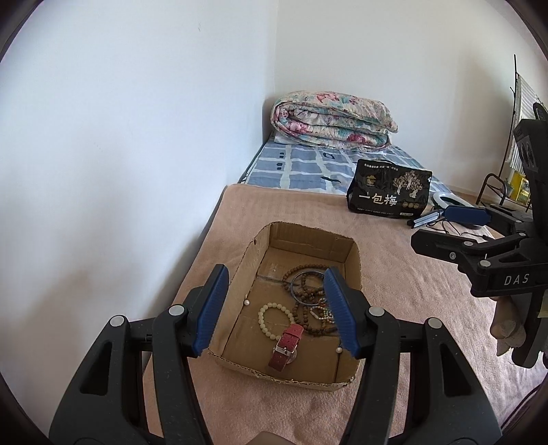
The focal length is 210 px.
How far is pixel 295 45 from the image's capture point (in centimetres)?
115.5

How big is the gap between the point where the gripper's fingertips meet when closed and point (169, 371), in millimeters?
92

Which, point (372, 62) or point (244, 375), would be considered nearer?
point (244, 375)

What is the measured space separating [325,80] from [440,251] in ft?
5.183

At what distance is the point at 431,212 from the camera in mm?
523

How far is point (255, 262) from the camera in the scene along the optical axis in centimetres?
35.1

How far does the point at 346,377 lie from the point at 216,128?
544mm

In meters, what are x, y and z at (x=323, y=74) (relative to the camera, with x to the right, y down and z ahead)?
(0.354, -1.039, 1.262)

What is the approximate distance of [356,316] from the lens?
0.221 feet

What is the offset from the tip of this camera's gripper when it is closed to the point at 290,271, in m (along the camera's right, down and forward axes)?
(0.027, 0.060, 0.222)

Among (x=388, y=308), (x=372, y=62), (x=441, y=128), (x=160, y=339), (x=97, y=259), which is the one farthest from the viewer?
(x=441, y=128)

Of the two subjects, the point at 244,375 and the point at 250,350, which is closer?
the point at 244,375

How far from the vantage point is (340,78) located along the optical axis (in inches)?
49.64

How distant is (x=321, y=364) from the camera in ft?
0.741

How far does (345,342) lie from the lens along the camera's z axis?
6.5 centimetres

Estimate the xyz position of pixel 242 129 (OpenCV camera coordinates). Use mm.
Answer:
(-115, -313, 709)

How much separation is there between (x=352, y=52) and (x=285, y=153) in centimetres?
104.9

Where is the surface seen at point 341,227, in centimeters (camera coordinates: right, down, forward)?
(16.0, 2.6, 49.2)

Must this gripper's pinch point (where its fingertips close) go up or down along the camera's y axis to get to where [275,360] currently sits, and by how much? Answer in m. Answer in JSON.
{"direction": "down", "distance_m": 0.124}

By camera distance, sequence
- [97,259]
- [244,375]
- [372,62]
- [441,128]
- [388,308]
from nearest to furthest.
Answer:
1. [97,259]
2. [244,375]
3. [388,308]
4. [372,62]
5. [441,128]

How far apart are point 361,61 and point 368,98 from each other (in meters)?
0.301

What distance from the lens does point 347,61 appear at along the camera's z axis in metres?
1.174

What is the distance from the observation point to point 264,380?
211mm

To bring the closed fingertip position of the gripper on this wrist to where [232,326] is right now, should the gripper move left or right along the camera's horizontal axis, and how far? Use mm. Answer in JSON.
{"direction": "left", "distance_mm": 59}

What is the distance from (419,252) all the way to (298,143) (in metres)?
1.093

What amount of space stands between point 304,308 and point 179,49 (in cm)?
46.2

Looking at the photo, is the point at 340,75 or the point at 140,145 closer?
the point at 140,145
